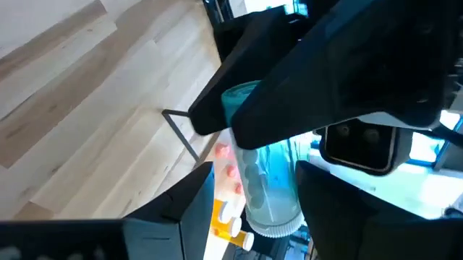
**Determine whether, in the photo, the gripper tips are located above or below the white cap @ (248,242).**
above

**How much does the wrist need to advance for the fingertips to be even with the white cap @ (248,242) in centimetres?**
19.0 centimeters

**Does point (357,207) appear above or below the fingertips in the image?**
below

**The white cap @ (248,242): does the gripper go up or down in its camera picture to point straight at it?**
down

